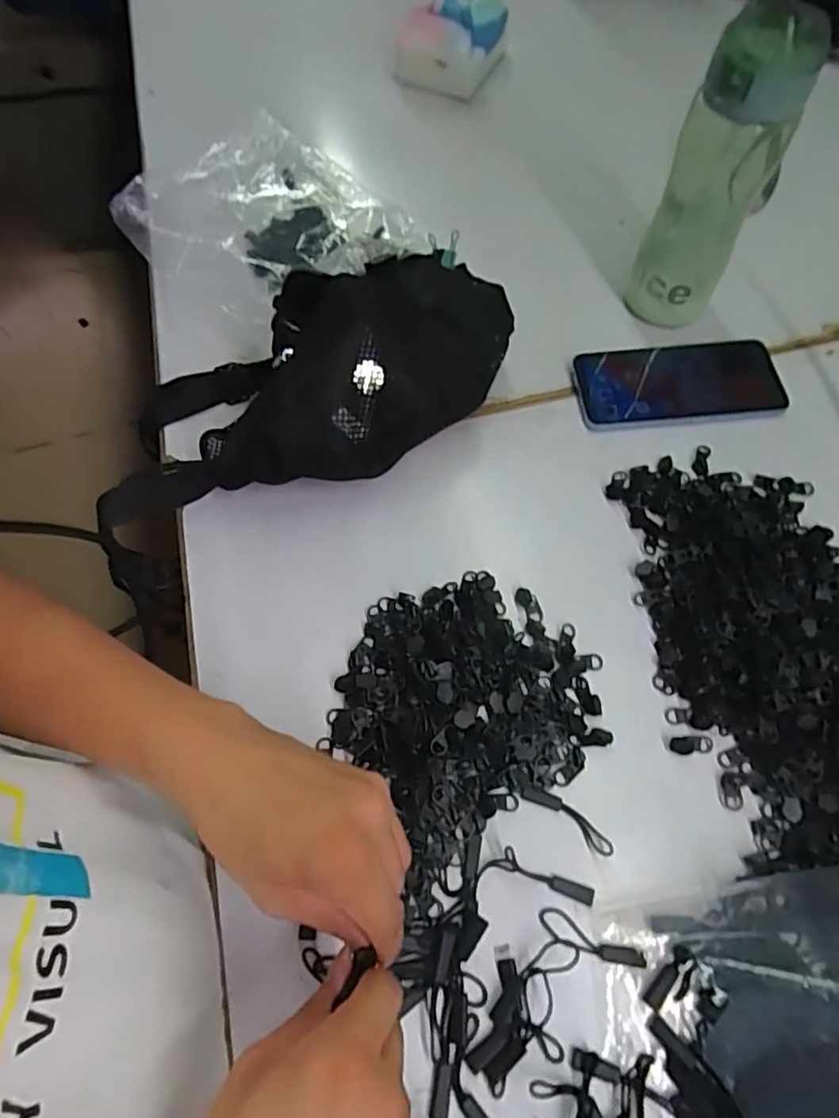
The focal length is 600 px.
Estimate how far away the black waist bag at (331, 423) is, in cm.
42.7
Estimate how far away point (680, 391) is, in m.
0.476
